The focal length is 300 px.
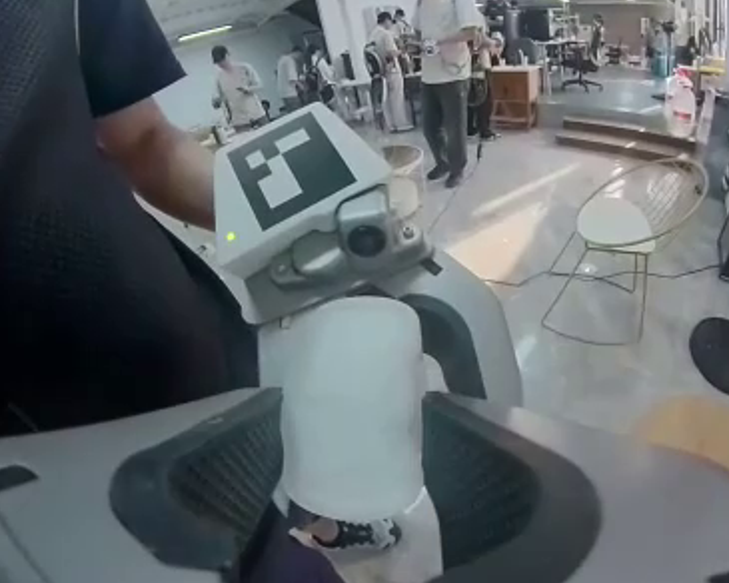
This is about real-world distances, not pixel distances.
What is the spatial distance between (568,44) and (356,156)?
5.568 meters

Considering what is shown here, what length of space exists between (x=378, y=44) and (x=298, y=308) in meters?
4.551

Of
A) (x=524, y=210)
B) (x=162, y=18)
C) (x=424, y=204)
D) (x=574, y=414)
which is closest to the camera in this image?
(x=574, y=414)

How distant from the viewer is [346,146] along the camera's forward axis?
14.1cm

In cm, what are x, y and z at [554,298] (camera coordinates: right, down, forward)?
(96.3, 5.8, 141.0)

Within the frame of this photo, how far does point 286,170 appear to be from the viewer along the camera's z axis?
14.0cm

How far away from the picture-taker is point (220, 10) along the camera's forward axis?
351.1cm

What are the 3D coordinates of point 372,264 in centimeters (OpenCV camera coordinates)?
(0.4, -1.3, 14.7)

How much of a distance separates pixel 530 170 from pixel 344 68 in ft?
13.986

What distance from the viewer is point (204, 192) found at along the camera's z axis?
269 millimetres

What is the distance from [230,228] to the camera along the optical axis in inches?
5.36

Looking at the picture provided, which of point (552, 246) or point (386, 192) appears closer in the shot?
point (386, 192)

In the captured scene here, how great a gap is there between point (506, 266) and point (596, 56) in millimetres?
4195

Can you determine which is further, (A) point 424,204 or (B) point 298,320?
(A) point 424,204

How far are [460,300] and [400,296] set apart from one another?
3.0 cm

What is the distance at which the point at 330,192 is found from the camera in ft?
0.450

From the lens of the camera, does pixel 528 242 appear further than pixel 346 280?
Yes

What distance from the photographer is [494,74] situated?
2955 mm

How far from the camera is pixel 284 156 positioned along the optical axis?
0.141 metres

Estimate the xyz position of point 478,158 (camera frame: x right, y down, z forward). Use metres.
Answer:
(1.182, -1.333, 2.791)

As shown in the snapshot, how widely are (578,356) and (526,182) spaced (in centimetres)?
170.0

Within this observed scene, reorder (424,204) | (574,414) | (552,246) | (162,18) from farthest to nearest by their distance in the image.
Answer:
(162,18)
(424,204)
(552,246)
(574,414)

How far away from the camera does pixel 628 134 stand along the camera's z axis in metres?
2.303
